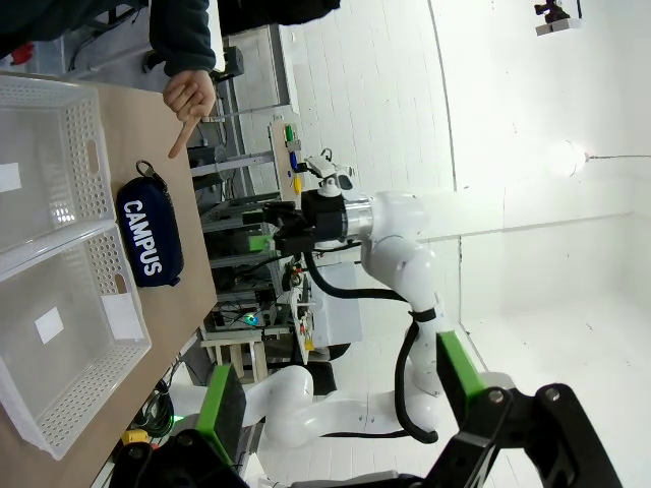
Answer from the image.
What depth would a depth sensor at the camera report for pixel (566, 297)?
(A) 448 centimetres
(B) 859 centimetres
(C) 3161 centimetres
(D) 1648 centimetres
(A)
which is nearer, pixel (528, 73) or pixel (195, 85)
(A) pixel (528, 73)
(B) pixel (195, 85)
(B)
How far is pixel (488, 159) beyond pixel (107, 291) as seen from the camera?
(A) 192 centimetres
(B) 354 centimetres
(B)
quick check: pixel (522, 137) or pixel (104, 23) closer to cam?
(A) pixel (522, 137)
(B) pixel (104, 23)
(B)
